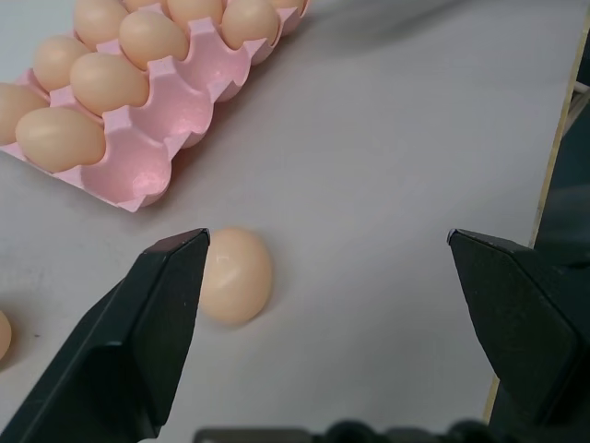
1. how far away is the spot at (56, 328) from the camera in this shot
In centimetres, please. Just the number.
18.3
2. Depth comparison between the spot at (267, 91) and the spot at (220, 198): which is farther?
spot at (267, 91)
3. Give me the direct distance from the spot at (46, 70) to the spot at (56, 328). In centimetres, please. Just the number.
15.5
